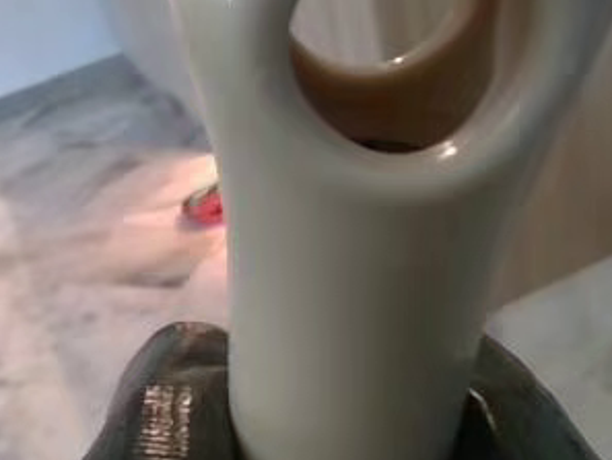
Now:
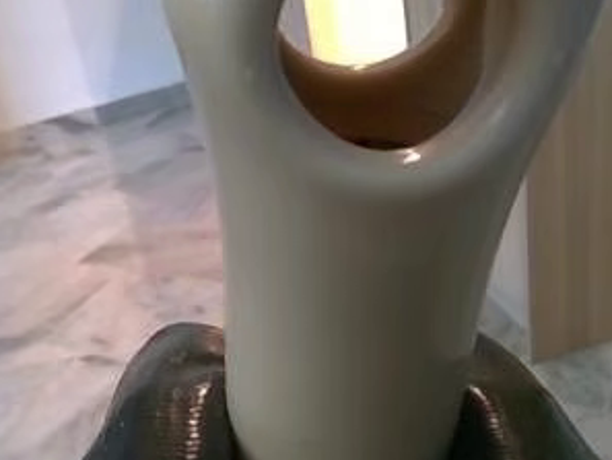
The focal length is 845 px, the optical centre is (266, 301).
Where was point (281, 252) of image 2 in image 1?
moved
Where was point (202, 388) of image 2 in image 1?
on the gripper
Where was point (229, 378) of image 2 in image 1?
on the gripper
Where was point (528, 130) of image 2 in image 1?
on the gripper
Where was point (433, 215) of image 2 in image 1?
on the gripper
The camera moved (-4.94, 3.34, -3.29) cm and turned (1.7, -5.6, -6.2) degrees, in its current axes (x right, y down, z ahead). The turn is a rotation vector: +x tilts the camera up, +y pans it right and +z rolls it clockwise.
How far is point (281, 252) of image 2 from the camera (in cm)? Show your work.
Match in image 1: it moved, so can't triangulate
Estimated depth ~ 6.0 cm
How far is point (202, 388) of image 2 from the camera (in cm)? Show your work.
Match in image 1: it moves with the camera, so can't triangulate
Estimated depth ~ 7.3 cm
